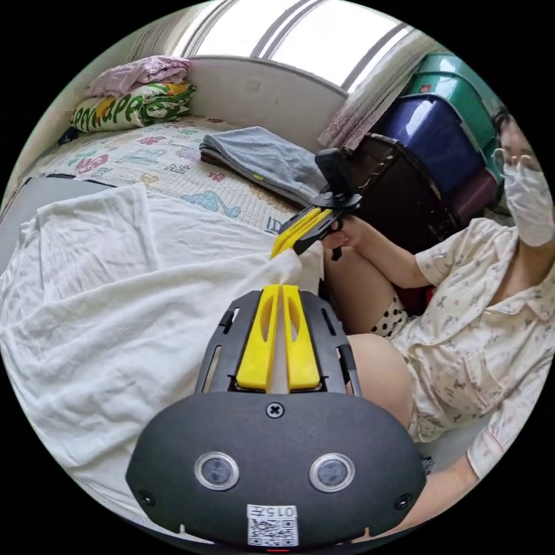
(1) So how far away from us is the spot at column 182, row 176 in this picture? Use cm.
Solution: 49.0 centimetres
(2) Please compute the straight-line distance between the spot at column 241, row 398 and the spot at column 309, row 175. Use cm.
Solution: 89.4 centimetres
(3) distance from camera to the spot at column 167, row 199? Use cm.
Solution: 37.6 centimetres
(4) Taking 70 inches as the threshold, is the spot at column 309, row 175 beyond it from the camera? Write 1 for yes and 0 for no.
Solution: 0
